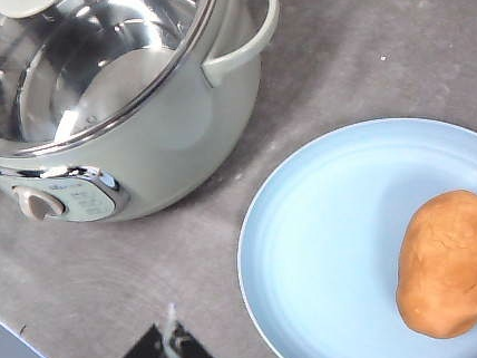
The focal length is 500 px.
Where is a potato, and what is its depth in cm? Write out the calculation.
Position in the image: (450, 255)
Opposite edges: (444, 337), (457, 191)
Apparent size = √((457 - 444)² + (337 - 191)²) = 147 px
Real size ≈ 8.7 cm
Depth = focal length × real size / apparent size = 500 × 8.7 / 147 = 29.6 cm
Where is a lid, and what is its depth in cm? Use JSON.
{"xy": [33, 84], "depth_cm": 45.7}
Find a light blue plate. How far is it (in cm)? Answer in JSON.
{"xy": [327, 220], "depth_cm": 37.3}
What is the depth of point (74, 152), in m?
0.326
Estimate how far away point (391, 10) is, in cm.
42.0
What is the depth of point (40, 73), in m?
0.463
